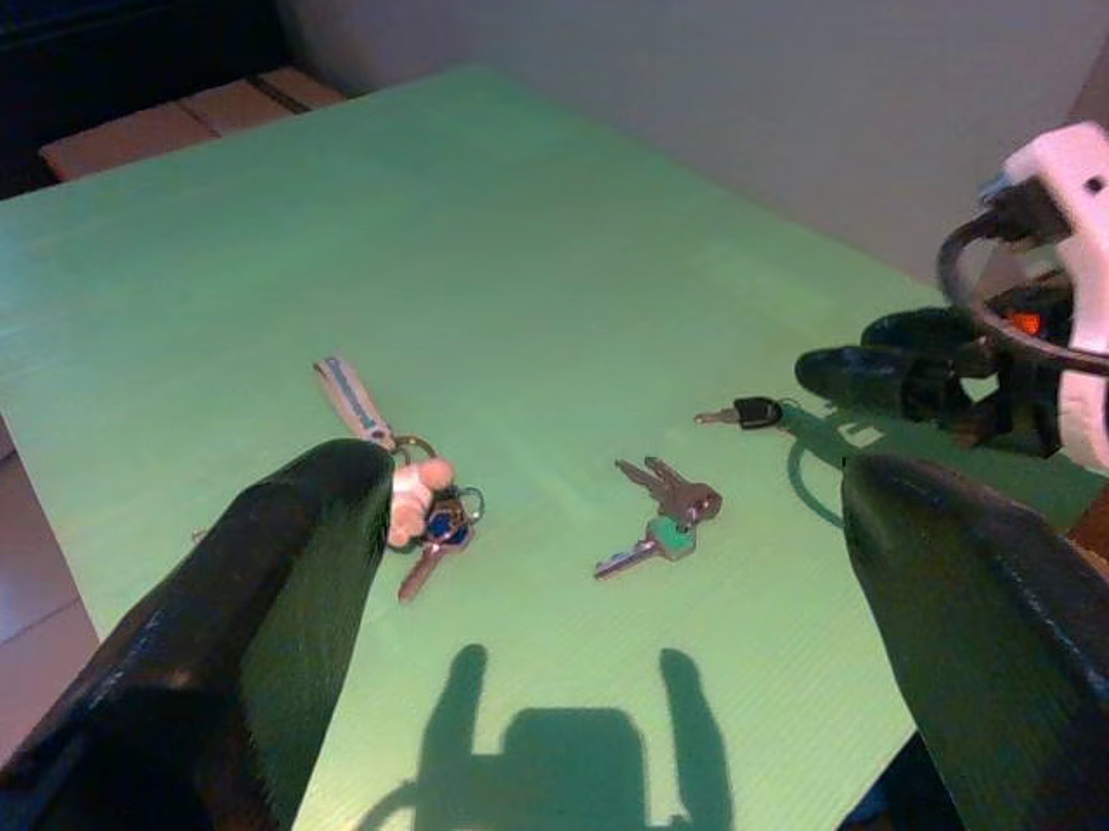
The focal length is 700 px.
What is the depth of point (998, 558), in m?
0.07
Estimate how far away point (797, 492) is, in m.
0.34
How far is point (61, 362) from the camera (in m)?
0.39
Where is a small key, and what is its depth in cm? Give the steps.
Pixel: (756, 411)
Endpoints: (706, 412), (782, 412)
Apparent size = 782 - 706 = 76 px
Physical size: about 3.9 cm
Distance from the camera = focal length * physical size / apparent size = 700 * 3.9 / 76 = 35.9 cm
